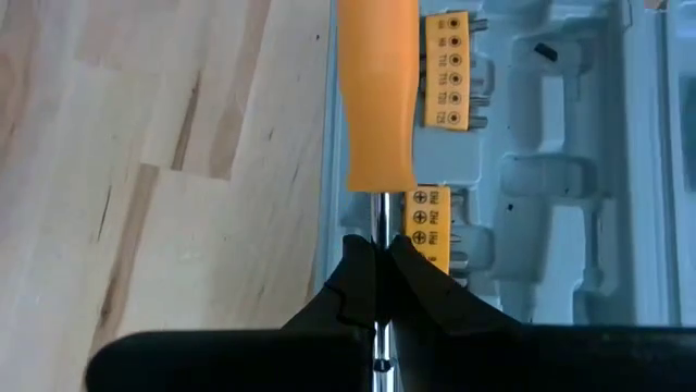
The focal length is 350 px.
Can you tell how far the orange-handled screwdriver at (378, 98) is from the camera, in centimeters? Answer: Around 9.0 centimeters
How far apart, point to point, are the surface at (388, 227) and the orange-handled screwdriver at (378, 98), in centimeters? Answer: Around 3.4 centimeters
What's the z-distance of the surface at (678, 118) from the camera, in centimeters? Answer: Around 13.1 centimeters
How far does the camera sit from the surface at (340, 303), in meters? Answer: Around 0.065 meters
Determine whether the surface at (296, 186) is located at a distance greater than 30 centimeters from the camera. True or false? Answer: False
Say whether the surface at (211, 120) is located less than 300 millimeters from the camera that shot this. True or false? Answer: True
